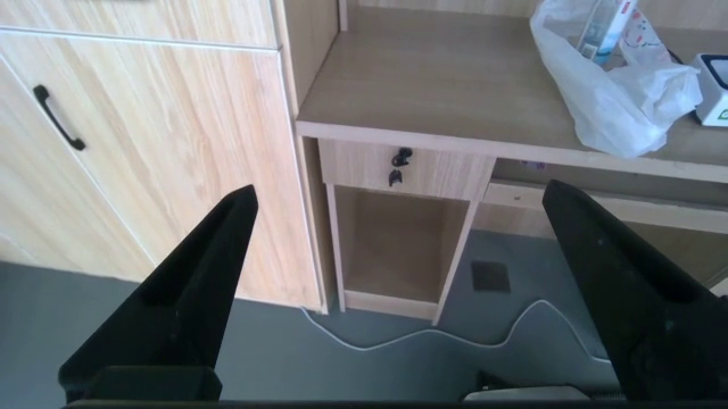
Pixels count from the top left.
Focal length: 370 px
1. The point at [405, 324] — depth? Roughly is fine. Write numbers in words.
One hundred centimetres.
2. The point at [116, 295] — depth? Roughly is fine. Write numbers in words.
One hundred two centimetres.
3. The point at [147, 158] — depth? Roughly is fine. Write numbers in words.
Sixty-four centimetres.
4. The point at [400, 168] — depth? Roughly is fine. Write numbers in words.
Fifty-nine centimetres.
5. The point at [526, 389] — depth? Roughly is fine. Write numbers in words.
Eighty-nine centimetres.
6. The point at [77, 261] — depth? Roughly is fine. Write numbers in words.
Ninety-seven centimetres.
